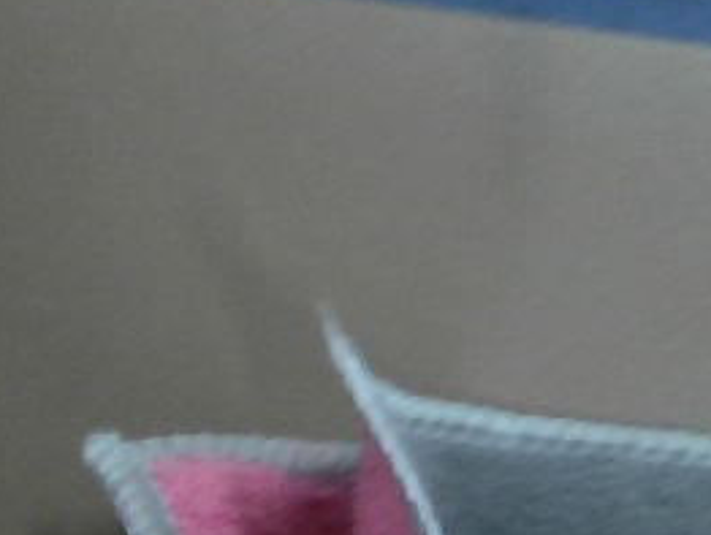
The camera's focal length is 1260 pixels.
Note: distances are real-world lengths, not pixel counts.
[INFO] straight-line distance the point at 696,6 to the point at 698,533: 10 cm
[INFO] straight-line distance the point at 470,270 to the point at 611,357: 3 cm
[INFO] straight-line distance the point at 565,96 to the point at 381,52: 3 cm
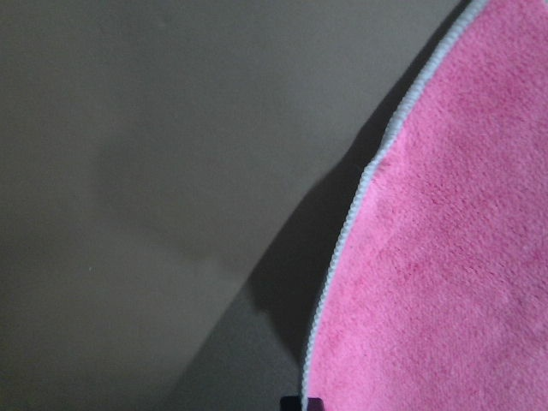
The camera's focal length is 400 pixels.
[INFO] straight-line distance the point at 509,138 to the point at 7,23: 25 cm
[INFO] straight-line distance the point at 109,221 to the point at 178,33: 10 cm
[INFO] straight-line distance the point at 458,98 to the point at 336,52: 6 cm
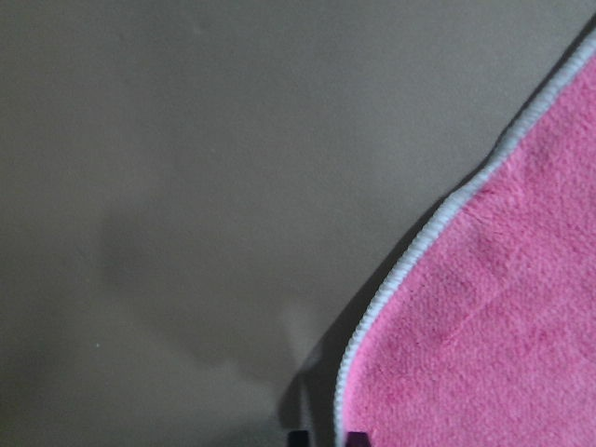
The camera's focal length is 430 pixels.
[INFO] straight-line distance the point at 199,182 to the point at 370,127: 7 cm
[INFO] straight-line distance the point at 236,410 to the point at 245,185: 9 cm
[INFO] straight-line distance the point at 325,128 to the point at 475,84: 6 cm
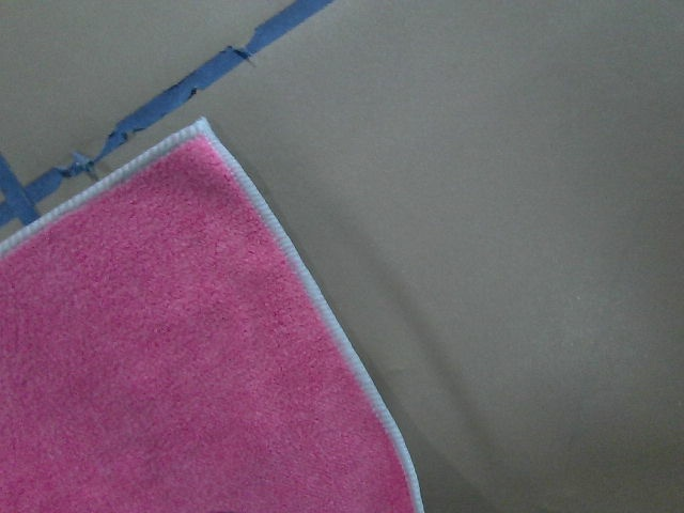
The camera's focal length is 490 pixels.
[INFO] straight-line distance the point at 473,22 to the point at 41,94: 21 cm
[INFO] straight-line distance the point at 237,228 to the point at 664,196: 20 cm
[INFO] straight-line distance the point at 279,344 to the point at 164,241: 7 cm
